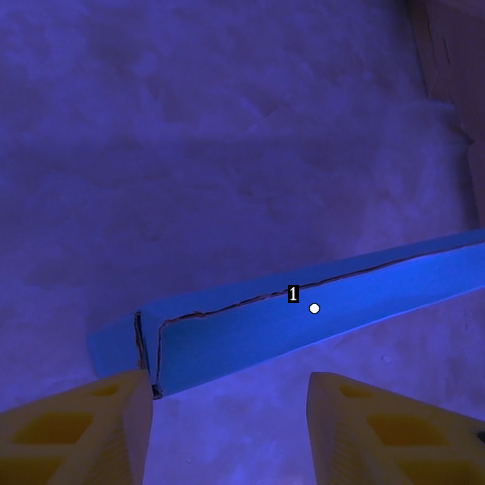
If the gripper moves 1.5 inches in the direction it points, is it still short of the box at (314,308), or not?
yes

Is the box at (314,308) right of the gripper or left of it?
right

